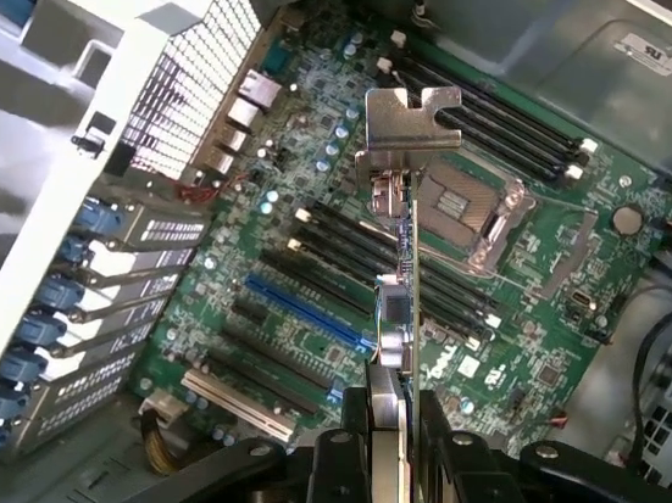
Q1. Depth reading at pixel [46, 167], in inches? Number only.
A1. 14.6

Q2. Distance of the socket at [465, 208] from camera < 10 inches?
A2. Nope

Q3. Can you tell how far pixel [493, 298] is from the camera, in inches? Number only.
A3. 12.8

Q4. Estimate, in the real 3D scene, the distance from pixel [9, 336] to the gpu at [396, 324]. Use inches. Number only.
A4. 6.3

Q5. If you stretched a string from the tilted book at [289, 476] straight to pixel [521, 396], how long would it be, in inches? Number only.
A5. No tilted book in view

